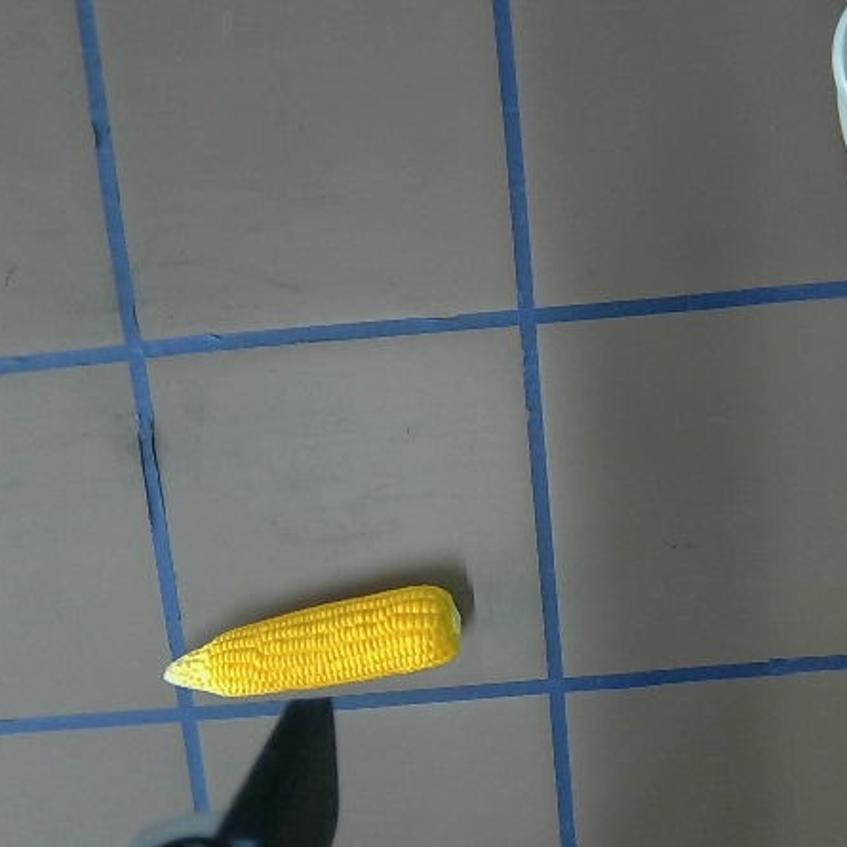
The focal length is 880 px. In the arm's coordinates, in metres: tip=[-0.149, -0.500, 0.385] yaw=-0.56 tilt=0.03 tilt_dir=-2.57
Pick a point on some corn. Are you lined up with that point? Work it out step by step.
Corn: at (398, 632)
Going straight down, the gripper lands at: (557, 409)
Offset right in the image ≈ -0.093 m
Offset up in the image ≈ -0.124 m
Image right, in the arm's axes = (cos(yaw), sin(yaw)) = (cos(-0.56), sin(-0.56)) = (0.847, -0.531)
Image up, in the arm's axes = (-sin(yaw), cos(yaw)) = (0.531, 0.847)
Move = offset right × image right + offset up × image up = -0.093 × (0.847, -0.531) + (-0.124) × (0.531, 0.847) = (-0.145, -0.056) m
New position = tip + move = (-0.149, -0.500) + (-0.145, -0.056) = (-0.294, -0.556) m
Length of the move = √((-0.145)² + (-0.056)²) = 0.155 m
Lined up (within 0.02 m)? 0.155 ≥ 0.02, so no
